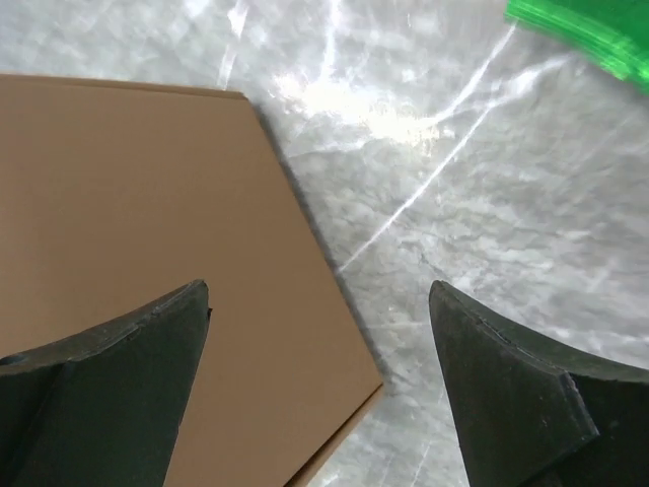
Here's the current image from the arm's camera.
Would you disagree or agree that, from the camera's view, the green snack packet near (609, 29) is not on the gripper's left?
Agree.
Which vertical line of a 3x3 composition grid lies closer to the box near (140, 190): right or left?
Left.
